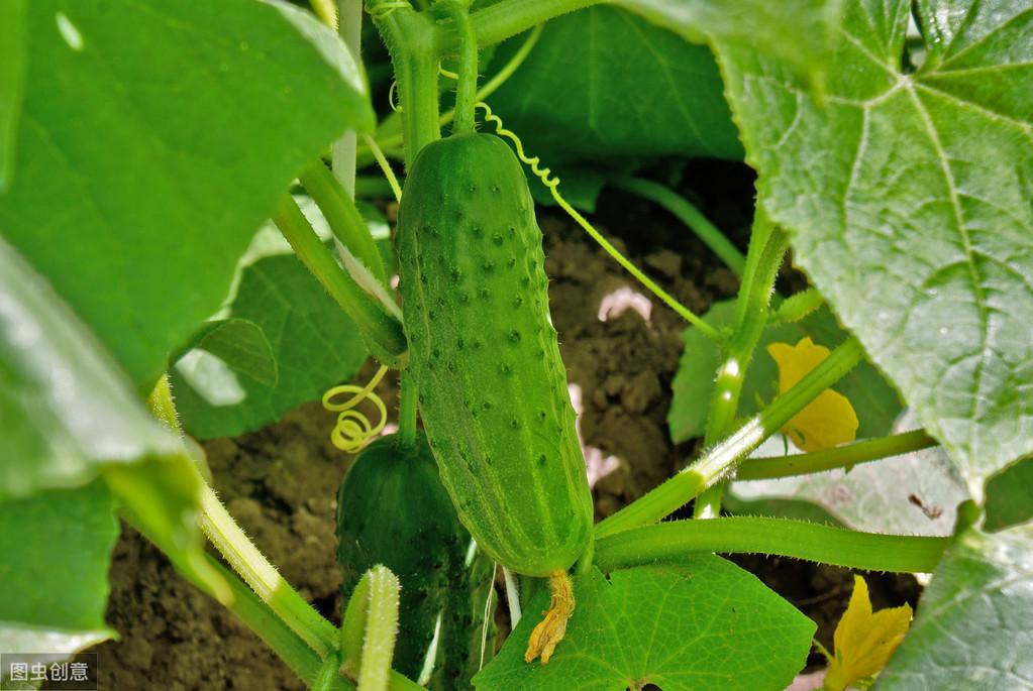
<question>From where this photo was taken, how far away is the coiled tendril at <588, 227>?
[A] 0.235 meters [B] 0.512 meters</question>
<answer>[B]</answer>
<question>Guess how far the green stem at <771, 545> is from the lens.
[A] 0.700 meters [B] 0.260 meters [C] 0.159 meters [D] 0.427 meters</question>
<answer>[D]</answer>
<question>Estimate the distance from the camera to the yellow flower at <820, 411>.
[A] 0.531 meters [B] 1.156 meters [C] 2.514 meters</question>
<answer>[A]</answer>
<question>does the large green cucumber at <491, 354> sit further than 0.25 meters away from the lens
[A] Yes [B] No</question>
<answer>[A]</answer>
